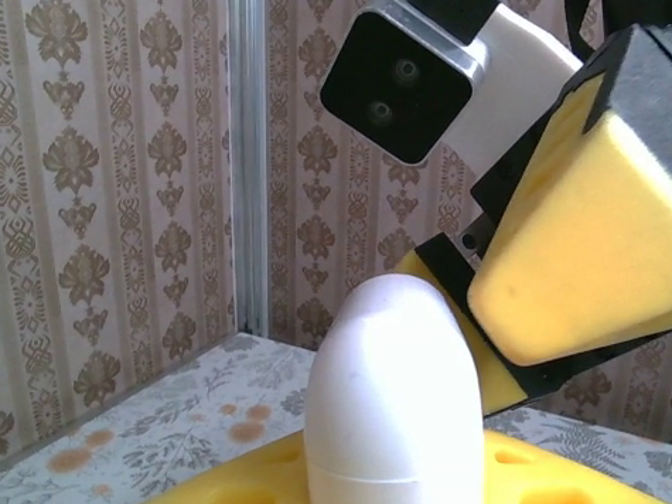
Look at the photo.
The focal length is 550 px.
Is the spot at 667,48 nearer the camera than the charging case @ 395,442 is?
No
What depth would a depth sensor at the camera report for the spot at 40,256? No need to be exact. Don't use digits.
Twenty-five inches
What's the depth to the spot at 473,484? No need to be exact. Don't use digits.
Two inches
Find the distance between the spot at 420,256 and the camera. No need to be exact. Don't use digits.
Seven inches
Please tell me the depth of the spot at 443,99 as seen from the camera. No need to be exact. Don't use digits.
Six inches
